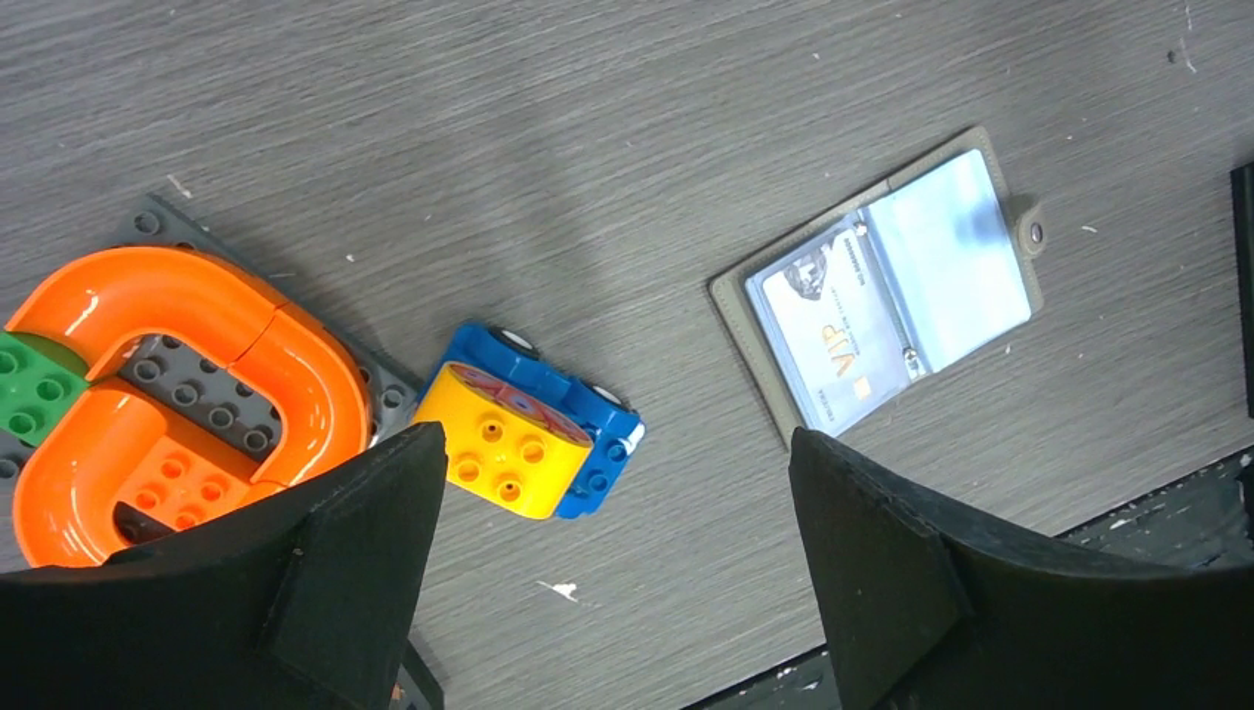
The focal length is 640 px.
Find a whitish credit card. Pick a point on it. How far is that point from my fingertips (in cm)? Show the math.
Where the fingertips would meet: at (613, 436), depth ≈ 14.9 cm
Whitish credit card: at (817, 295), depth ≈ 30.1 cm
Ahead = object depth − fingertip depth = 30.1 − 14.9 = 15.2 cm
Right of the fingertips ≈ 9.3 cm
Down from the fingertips ≈ -4.8 cm
Distance = √(ahead² + right² + down²) = √(15.2² + 9.3² + (-4.8)²) = 18.5 cm
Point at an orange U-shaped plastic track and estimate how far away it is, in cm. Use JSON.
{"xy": [132, 292], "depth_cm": 23.3}
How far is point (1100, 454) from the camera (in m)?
0.38
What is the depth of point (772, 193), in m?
0.30
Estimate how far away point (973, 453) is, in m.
0.36
